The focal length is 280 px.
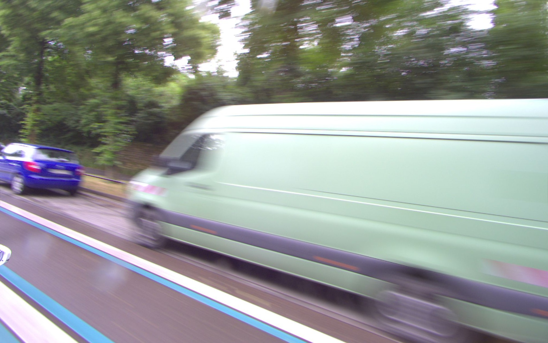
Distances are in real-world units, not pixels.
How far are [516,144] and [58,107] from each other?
30.9 meters

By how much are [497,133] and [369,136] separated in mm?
1230

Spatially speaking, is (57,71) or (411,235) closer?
(411,235)

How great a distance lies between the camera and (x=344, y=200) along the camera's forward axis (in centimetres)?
339

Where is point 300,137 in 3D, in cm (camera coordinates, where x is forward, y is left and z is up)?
(382, -34, 55)

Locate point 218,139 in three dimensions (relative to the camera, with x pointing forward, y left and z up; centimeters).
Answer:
(443, 90, 59)

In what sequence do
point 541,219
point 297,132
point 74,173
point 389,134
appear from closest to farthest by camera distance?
point 541,219
point 389,134
point 297,132
point 74,173

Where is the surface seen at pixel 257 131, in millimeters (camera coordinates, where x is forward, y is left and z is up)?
(4124, 262, 664)

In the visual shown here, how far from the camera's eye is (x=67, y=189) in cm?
896

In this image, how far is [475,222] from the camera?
2.77 meters

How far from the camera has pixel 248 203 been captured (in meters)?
3.99

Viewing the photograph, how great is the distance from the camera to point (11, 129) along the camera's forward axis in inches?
1269

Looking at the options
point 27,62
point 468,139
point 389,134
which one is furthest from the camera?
point 27,62

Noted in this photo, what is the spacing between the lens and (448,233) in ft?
9.38

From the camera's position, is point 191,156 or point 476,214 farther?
point 191,156

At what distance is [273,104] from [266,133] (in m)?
0.44

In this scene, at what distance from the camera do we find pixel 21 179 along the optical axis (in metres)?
8.27

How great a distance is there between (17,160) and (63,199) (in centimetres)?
165

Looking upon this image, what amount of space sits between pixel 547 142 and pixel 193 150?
4412 mm

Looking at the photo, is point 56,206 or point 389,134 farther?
point 56,206

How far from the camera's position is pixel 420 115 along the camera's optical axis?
319 centimetres

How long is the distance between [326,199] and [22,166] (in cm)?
940

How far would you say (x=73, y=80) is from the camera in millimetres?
18949
